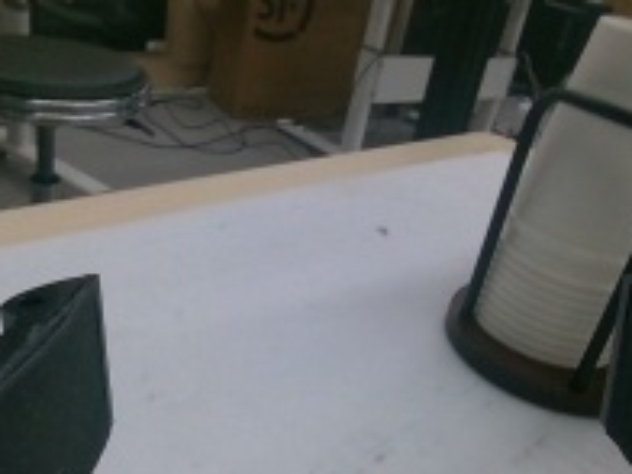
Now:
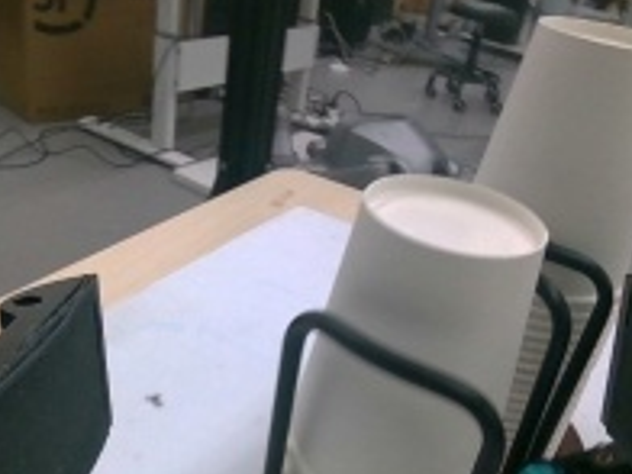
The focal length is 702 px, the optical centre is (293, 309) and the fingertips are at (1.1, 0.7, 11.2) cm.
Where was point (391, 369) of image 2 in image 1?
[609, 116]
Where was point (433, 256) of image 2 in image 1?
out of view
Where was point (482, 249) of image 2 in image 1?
out of view
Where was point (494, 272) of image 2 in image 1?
out of view
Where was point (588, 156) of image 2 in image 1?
out of view
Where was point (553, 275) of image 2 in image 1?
out of view
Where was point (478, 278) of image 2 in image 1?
out of view
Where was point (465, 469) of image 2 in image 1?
out of view
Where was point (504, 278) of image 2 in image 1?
out of view
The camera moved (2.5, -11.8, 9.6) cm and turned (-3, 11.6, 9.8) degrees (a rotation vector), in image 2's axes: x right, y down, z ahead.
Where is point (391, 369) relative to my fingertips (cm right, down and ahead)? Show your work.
Same point in image 1: (609, 116)
Lens distortion: small
Without the rotation = (609, 116) rotated by (3, -11.6, -9.8) degrees = (417, 52)
Parallax in y = 52 − 369 = -317 px
Pixels from centre = 52 − 309 = -257 px
Depth = (focal length × move down − pixels from centre × move ahead) ÷ parallax = (702 × (-11.8) − (-257) × 9.6) ÷ (-317) = (-8283.6 − (-2467.2)) ÷ (-317) = -5816.4 ÷ (-317) = 18.3 cm
Right of the camera = (x − centre x) × depth ÷ focal length = (391 − 293) × 18.3 ÷ 702 = 2.6 cm
Down from the camera = (y − centre y) × depth ÷ focal length = (369 − 309) × 18.3 ÷ 702 = 1.6 cm
Offset = (right, down, depth) − fingertips = (2.6, 1.6, 18.3) − (1.1, 0.7, 11.2) = (1.5, 0.9, 7.1) cm
Between the fingers? no
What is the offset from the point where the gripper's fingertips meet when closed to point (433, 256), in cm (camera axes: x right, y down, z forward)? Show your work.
Same point in image 1: out of view, so can't triangulate
Depth ≈ 18.2 cm
Right of the camera = (x − centre x) × depth ÷ focal length = (433 − 293) × 18.2 ÷ 702 = 3.6 cm
Down from the camera = (y − centre y) × depth ÷ focal length = (256 − 309) × 18.2 ÷ 702 = -1.4 cm
Offset = (right, down, depth) − fingertips = (3.6, -1.4, 18.2) − (1.1, 0.7, 11.2) = (2.5, -2.1, 7.0) cm
Between the fingers? no
